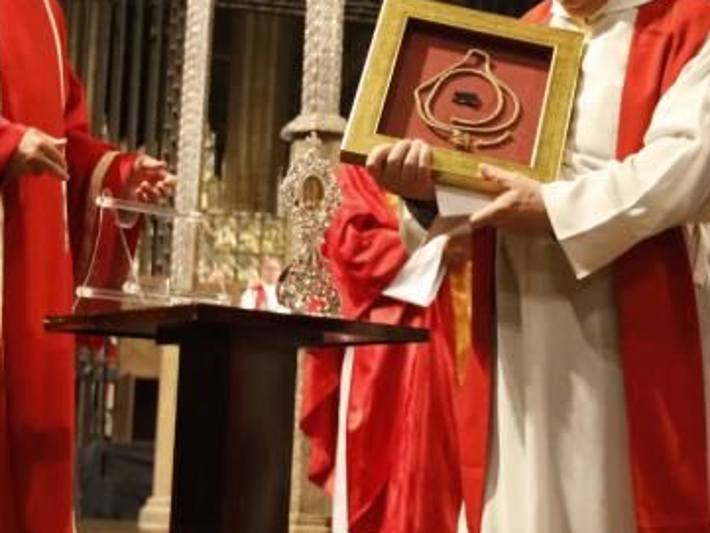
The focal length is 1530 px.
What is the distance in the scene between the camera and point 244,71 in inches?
680

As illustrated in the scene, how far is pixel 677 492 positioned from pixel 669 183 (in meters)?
0.52

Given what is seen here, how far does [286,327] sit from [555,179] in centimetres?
72

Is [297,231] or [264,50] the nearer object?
[297,231]

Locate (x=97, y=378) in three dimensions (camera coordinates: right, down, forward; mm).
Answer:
(-1690, 734, 10048)

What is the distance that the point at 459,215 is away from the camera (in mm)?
2605

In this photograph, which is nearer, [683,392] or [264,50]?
[683,392]

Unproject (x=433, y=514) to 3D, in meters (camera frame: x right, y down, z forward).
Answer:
(0.24, 0.74, 4.59)

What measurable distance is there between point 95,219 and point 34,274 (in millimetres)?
195

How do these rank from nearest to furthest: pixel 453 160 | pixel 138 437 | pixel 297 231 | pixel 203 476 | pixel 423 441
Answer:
1. pixel 453 160
2. pixel 203 476
3. pixel 297 231
4. pixel 423 441
5. pixel 138 437

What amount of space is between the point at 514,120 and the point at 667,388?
20.9 inches

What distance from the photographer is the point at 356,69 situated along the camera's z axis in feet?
44.1

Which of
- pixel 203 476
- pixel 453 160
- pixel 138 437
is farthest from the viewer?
pixel 138 437

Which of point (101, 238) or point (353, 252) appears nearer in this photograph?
point (101, 238)

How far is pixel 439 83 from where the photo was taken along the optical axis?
105 inches

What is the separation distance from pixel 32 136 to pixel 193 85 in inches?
75.0

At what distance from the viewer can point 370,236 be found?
4.87m

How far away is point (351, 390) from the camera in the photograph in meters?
4.94

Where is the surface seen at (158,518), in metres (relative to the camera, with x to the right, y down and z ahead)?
(-0.77, 0.99, 6.04)

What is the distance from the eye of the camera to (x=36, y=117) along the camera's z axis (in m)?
3.60

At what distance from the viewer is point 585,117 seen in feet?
9.10

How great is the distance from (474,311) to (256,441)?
66 cm

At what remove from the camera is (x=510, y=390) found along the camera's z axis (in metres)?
2.64
